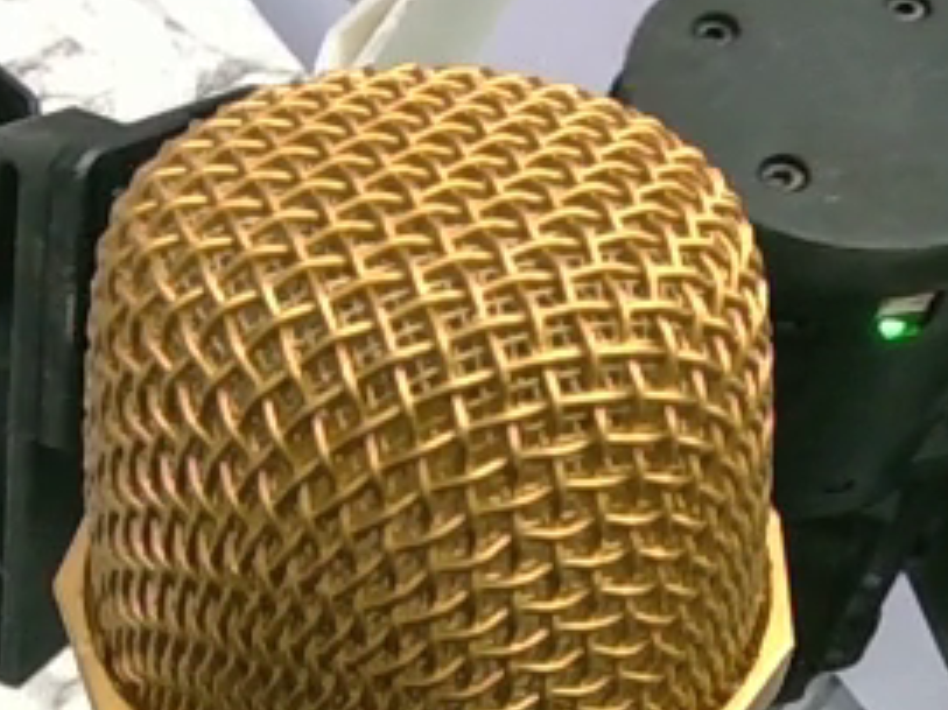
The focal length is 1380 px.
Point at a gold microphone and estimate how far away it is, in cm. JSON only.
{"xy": [432, 624], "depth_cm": 7.5}
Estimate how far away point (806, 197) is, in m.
0.163
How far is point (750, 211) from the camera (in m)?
0.161
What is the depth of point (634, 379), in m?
0.073
